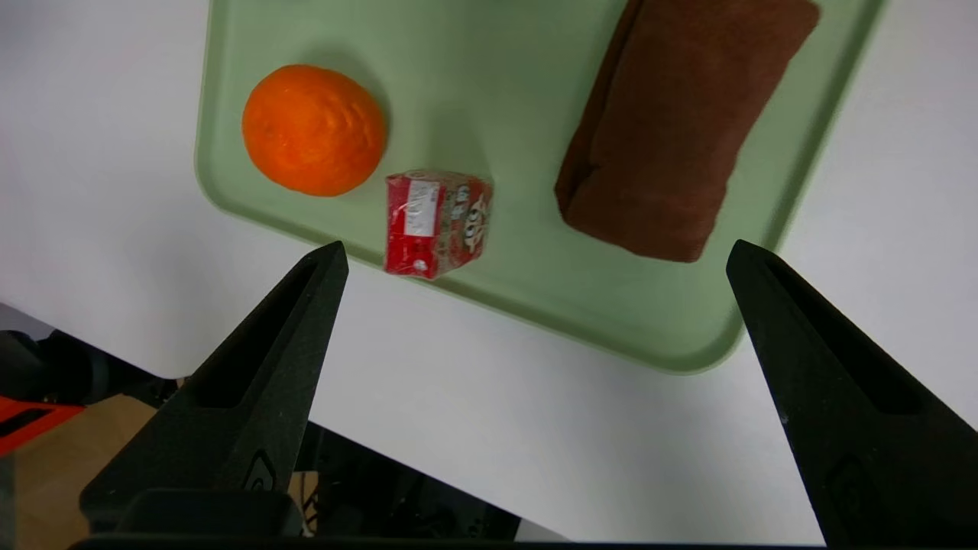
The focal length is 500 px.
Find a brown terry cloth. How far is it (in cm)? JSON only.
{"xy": [701, 52], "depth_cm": 21.0}
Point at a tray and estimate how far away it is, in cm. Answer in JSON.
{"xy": [477, 67], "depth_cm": 29.7}
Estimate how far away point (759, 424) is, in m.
0.29
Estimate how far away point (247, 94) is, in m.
0.35
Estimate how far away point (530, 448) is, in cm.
33.4
